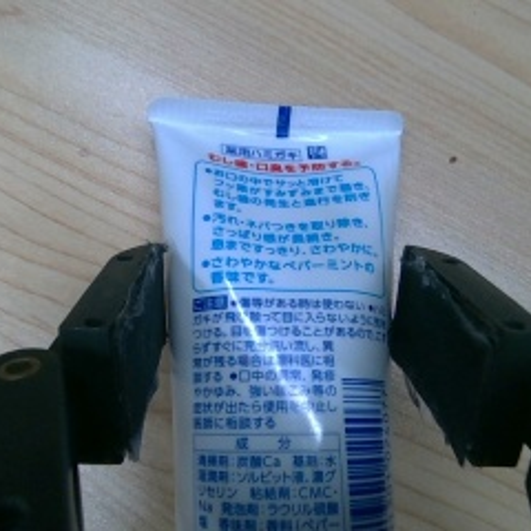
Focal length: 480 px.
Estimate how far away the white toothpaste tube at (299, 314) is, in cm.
9.4
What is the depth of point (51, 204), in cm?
11.8
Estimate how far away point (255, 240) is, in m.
0.099
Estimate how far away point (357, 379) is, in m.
0.089
